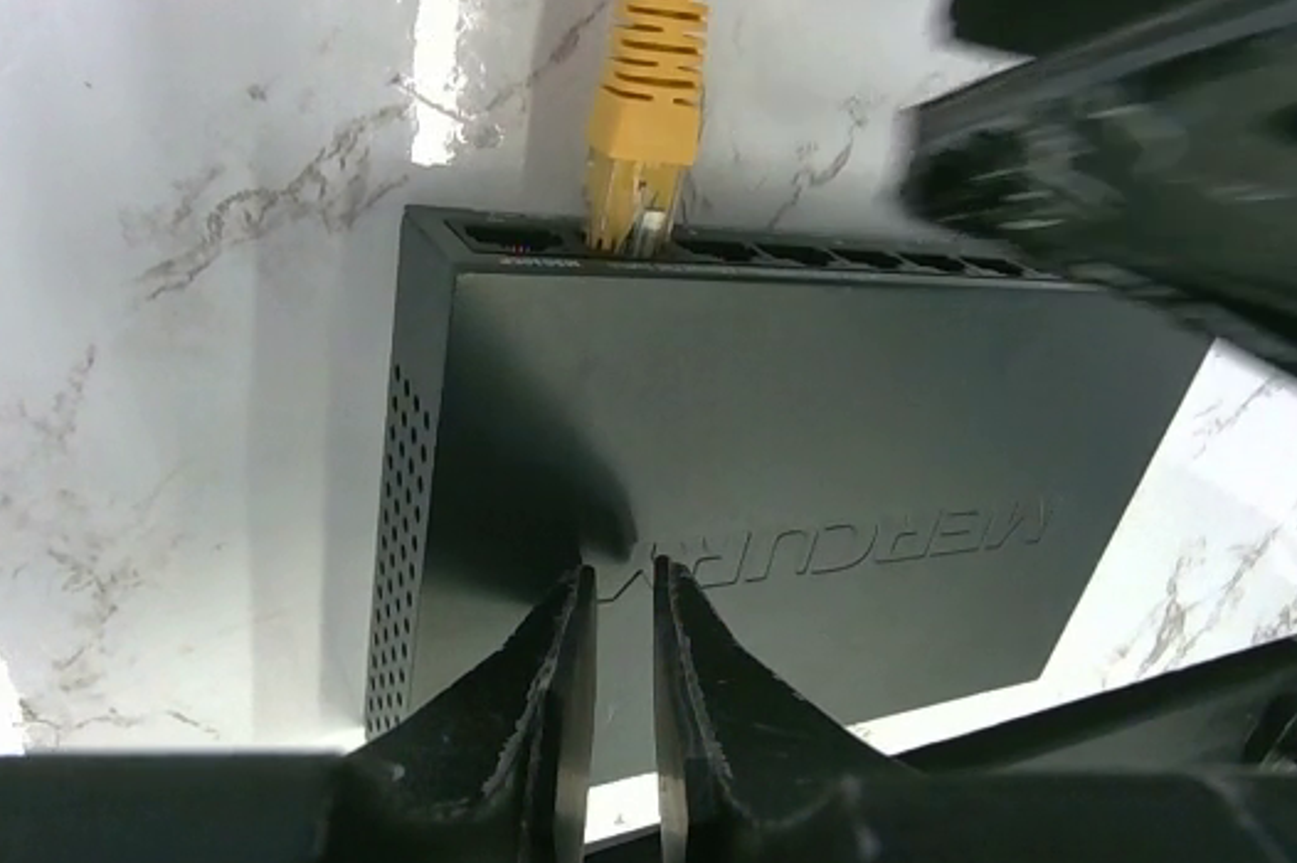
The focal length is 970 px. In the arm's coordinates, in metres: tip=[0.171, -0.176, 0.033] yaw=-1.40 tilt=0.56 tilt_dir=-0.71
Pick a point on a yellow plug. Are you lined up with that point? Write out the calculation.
Yellow plug: at (644, 134)
Where the gripper would land: (604, 574)
Offset right in the image ≈ 0.008 m
Offset up in the image ≈ 0.066 m
Image right, in the arm's axes = (cos(yaw), sin(yaw)) = (cos(-1.40), sin(-1.40)) = (0.170, -0.985)
Image up, in the arm's axes = (-sin(yaw), cos(yaw)) = (0.985, 0.170)
Move = offset right × image right + offset up × image up = 0.008 × (0.170, -0.985) + 0.066 × (0.985, 0.170) = (0.066, 0.003) m
Goal = tip + move = (0.171, -0.176) + (0.066, 0.003) = (0.237, -0.173) m
Length of the move = √(0.066² + 0.003²) = 0.066 m
Lined up (within 0.02 m)? 0.066 ≥ 0.02, so no
